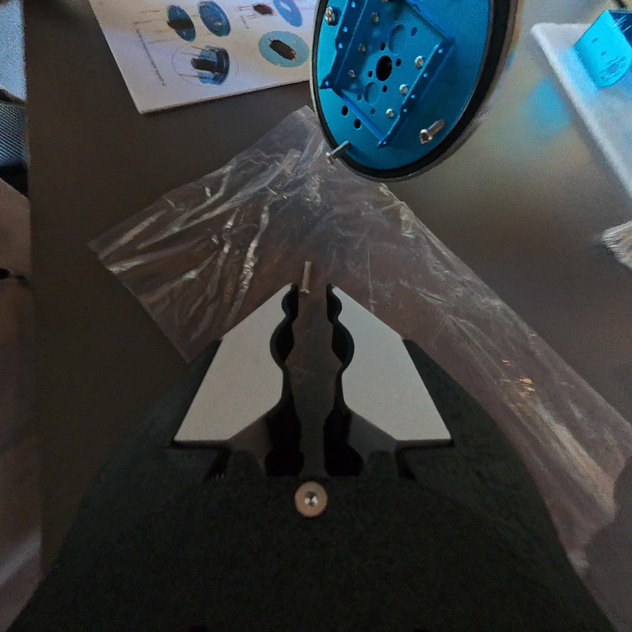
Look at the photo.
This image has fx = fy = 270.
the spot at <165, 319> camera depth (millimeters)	149
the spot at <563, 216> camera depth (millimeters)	208
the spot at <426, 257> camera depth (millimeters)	182
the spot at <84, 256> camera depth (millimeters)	152
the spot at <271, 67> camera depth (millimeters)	206
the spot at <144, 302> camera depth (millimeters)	150
